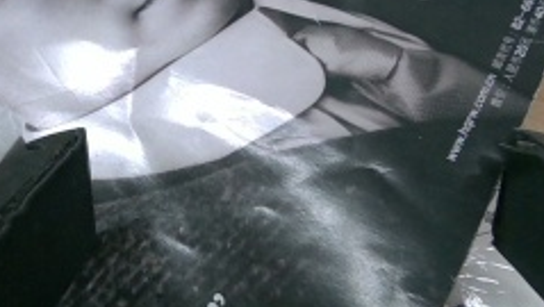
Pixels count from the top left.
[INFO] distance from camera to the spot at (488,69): 10.1 centimetres
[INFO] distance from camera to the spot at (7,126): 9.7 centimetres
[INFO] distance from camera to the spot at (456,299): 12.9 centimetres
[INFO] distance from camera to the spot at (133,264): 8.2 centimetres
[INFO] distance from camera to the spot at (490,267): 13.1 centimetres
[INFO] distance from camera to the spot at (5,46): 10.8 centimetres
